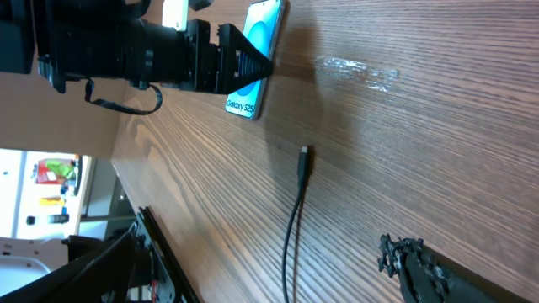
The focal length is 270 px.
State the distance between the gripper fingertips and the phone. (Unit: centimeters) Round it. Looks like 31 centimeters.
